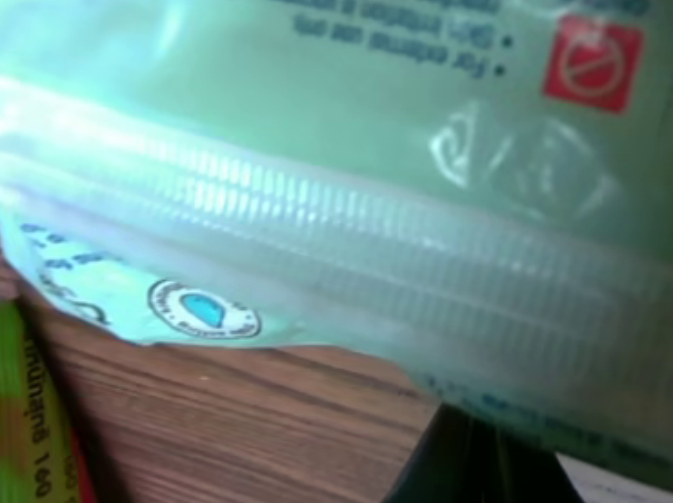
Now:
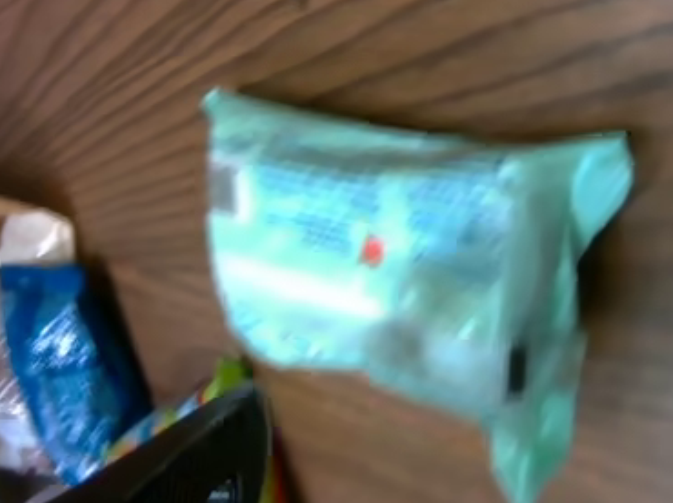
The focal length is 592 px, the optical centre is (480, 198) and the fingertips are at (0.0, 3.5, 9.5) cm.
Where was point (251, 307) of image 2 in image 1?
[72, 231]
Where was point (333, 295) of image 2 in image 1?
[407, 205]
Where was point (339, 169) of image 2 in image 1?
out of view
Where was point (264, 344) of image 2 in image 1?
[102, 300]
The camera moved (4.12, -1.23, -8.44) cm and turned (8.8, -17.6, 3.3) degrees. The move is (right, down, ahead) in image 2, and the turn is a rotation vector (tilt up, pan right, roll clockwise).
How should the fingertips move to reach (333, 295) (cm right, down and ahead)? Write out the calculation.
Match in image 1: (407, 205)
Lens distortion: small
Corrected for the turn = (407, 205) rotated by (-8.8, 17.6, -3.3) degrees = (594, 297)
Parallax in x = 594 − 333 = 261 px
Pixels from centre = 594 − 480 = 114 px
Depth = (focal length × move right − pixels from centre × move ahead) ÷ parallax = (592 × 4.12 − 114 × (-8.44)) ÷ 261 = (2439.04 − (-962.16)) ÷ 261 = 3401.2 ÷ 261 = 13.0 cm
Right of the camera = (x − centre x) × depth ÷ focal length = (333 − 480) × 13.0 ÷ 592 = -3.2 cm
Down from the camera = (y − centre y) × depth ÷ focal length = (295 − 198) × 13.0 ÷ 592 = 2.1 cm
Offset = (right, down, depth) − fingertips = (-3.2, 2.1, 13.0) − (0.0, 3.5, 9.5) = (-3.2, -1.4, 3.5) cm
Would closing now pinch that exact spot? no
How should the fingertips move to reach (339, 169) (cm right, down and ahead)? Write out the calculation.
Match in image 1: out of view, so can't triangulate
Depth by eye ≈ 12.5 cm
Right of the camera = (x − centre x) × depth ÷ focal length = (339 − 480) × 12.5 ÷ 592 = -3.0 cm
Down from the camera = (y − centre y) × depth ÷ focal length = (169 − 198) × 12.5 ÷ 592 = -0.6 cm
Offset = (right, down, depth) − fingertips = (-3.0, -0.6, 12.5) − (0.0, 3.5, 9.5) = (-3.0, -4.1, 3.0) cm
Would closing now pinch that exact spot? no
